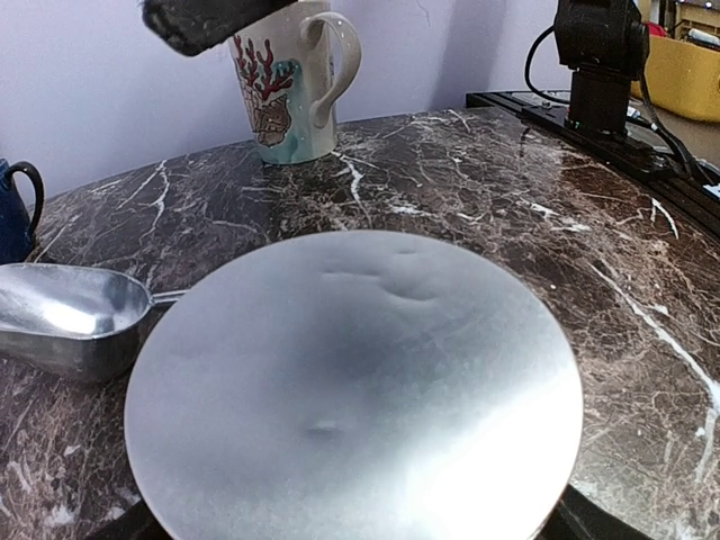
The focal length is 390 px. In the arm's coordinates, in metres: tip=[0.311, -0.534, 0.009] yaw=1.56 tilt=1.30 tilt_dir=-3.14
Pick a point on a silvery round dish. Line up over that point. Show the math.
Silvery round dish: pixel (366, 385)
Going straight down, the gripper lands at: (360, 475)
Error right in the picture ≈ 0.004 m
Error up in the picture ≈ 0.002 m
Picture right, in the arm's axes = (cos(yaw), sin(yaw)) = (cos(1.56), sin(1.56)) = (0.011, 1.000)
Picture up, in the arm's axes = (-sin(yaw), cos(yaw)) = (-1.000, 0.011)
Move = error right × picture right + error up × picture up = 0.004 × (0.011, 1.000) + 0.002 × (-1.000, 0.011) = (-0.002, 0.004) m
Goal = tip + move = (0.311, -0.534) + (-0.002, 0.004) = (0.309, -0.530) m
Length of the move = √((-0.002)² + 0.004²) = 0.004 m
Lined up already (within 0.02 m)? 0.004 < 0.02, so yes
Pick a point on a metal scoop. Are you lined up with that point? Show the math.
Metal scoop: pixel (71, 320)
Going straight down, the gripper lands at: (360, 475)
Error right in the picture ≈ -0.132 m
Error up in the picture ≈ 0.061 m
Picture right, in the arm's axes = (cos(yaw), sin(yaw)) = (cos(1.56), sin(1.56)) = (0.011, 1.000)
Picture up, in the arm's axes = (-sin(yaw), cos(yaw)) = (-1.000, 0.011)
Move = error right × picture right + error up × picture up = -0.132 × (0.011, 1.000) + 0.061 × (-1.000, 0.011) = (-0.062, -0.131) m
Goal = tip + move = (0.311, -0.534) + (-0.062, -0.131) = (0.249, -0.665) m
Length of the move = √((-0.062)² + (-0.131)²) = 0.145 m
Lined up (within 0.02 m)? 0.145 ≥ 0.02, so no
